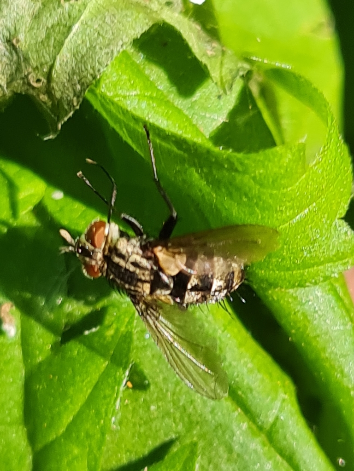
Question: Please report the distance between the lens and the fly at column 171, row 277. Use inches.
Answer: 1.8 inches

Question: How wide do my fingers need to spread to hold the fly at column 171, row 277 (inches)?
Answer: 0.3 inches

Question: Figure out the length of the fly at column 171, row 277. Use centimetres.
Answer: 1.4 centimetres

